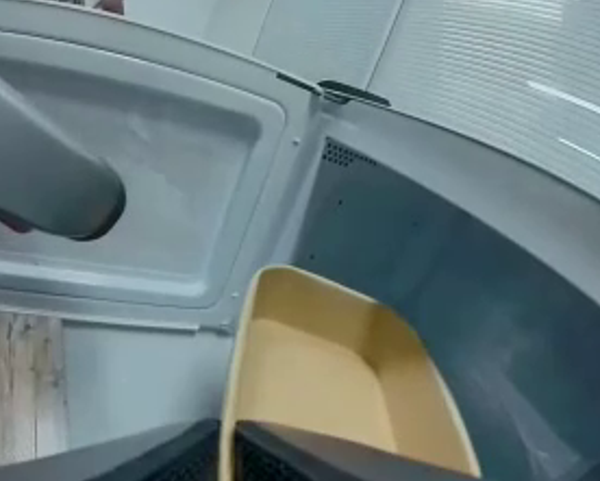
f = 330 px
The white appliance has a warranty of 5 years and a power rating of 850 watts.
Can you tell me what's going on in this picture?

A gripper is holding a yellow container in front of a white, microwave-like appliance with its door swung open, and a rounded grey object is near the door.

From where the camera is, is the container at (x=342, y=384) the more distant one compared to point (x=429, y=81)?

no

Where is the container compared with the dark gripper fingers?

The container's near edge is between the two dark gripper fingers.

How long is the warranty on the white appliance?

The white appliance's warranty is 5 years.

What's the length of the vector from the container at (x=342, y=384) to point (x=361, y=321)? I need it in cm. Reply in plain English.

Approximately 4.0 cm.

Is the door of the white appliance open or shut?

wide open

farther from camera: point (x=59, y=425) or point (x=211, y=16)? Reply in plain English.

Looks like point (x=211, y=16).

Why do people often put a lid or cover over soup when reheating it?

A cover keeps the soup from splattering and helps it heat more evenly.

